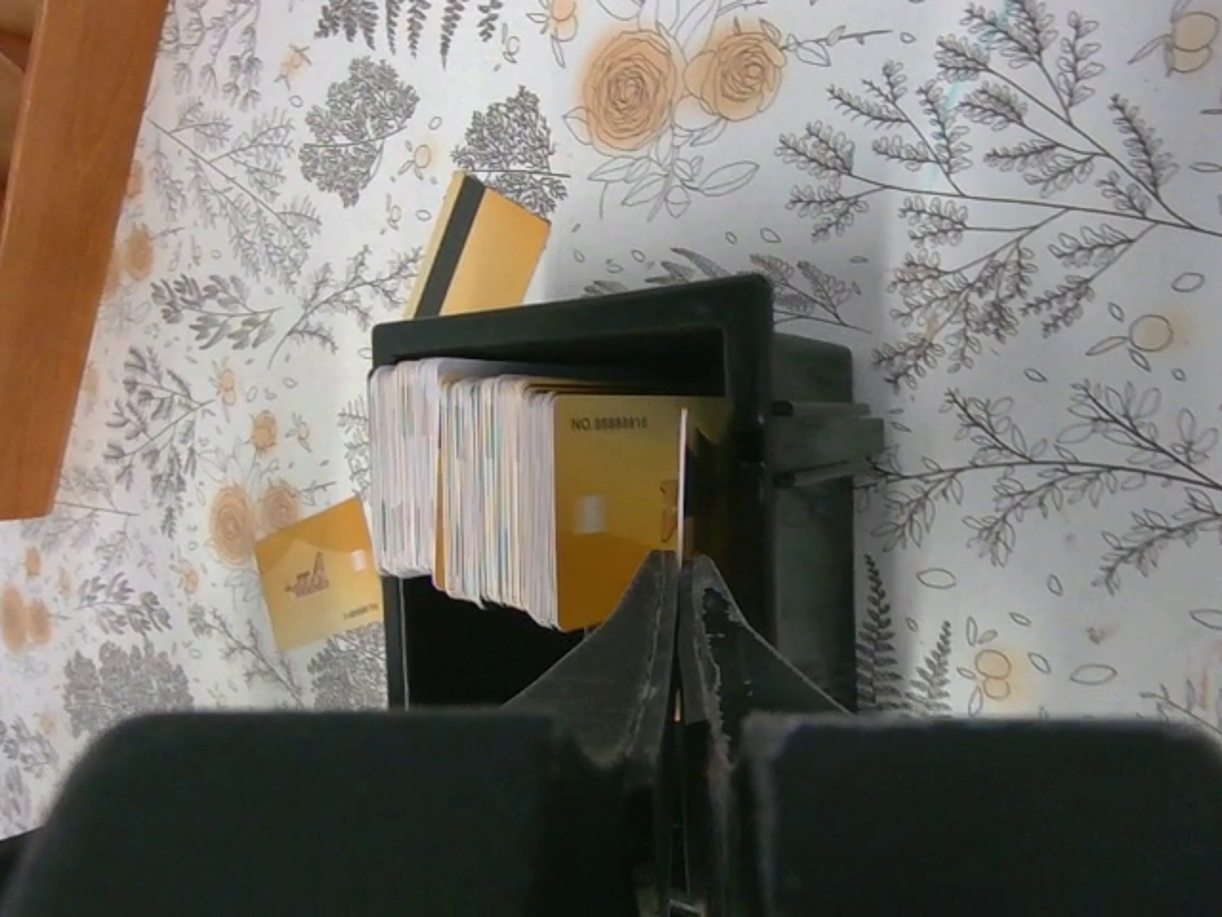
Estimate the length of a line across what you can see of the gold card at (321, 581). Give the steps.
Real span ~ 5.4 cm
Edge pixels: (305, 520), (335, 634)
Apparent span = sqrt((335 - 305)**2 + (634 - 520)**2) = 118 px
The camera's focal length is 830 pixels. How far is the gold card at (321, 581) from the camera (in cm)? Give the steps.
Depth = focal length * real span / apparent span = 830 * 5.4 / 118 = 38.0 cm
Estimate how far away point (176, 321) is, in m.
0.421
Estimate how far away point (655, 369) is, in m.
0.201
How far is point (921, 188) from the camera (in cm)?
22.4
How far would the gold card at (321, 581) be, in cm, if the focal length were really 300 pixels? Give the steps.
Depth = focal length * real span / apparent span = 300 * 5.4 / 118 = 13.7 cm
